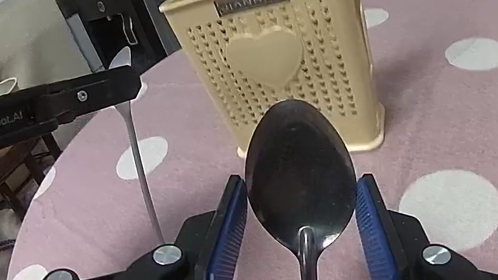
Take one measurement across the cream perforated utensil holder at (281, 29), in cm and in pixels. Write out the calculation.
Real span ≈ 13.4 cm
Edges: (197, 75), (368, 42)
Span in the image = sqrt((368 - 197)^2 + (75 - 42)^2) = 174 px
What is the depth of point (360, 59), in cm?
25.5
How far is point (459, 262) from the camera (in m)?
0.074
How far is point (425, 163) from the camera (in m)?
0.265
